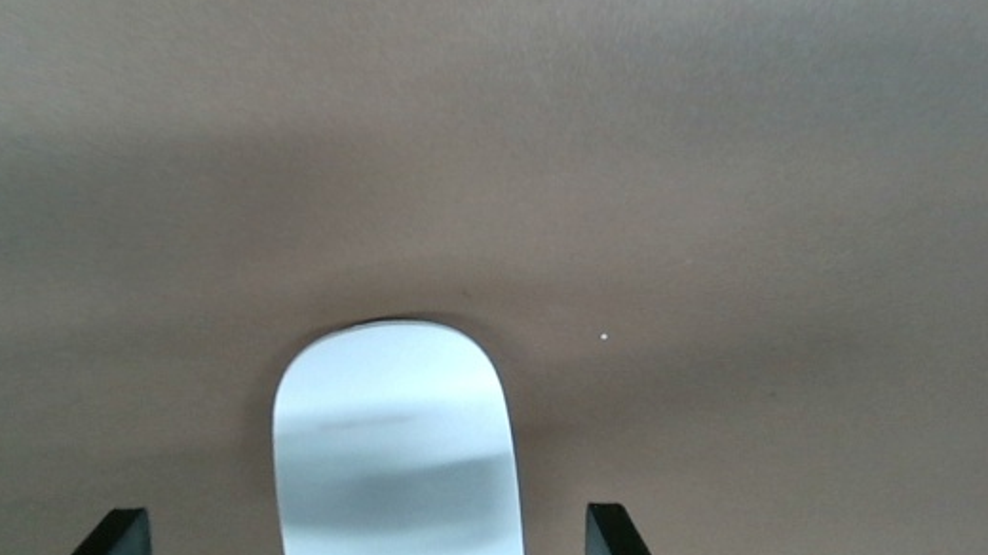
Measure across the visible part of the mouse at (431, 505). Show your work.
Physical span ≈ 6.1 cm
Edges: (280, 518), (517, 498)
Apparent span = √((517 − 280)² + (518 − 498)²) = 238 px
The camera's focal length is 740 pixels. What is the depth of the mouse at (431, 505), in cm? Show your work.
Distance = focal length × physical span / apparent span = 740 × 6.1 / 238 = 19.0 cm
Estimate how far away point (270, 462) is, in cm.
19.3
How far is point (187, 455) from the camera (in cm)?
19.0
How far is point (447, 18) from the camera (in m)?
0.167
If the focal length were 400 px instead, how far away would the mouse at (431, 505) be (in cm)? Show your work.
Distance = focal length × physical span / apparent span = 400 × 6.1 / 238 = 10.3 cm
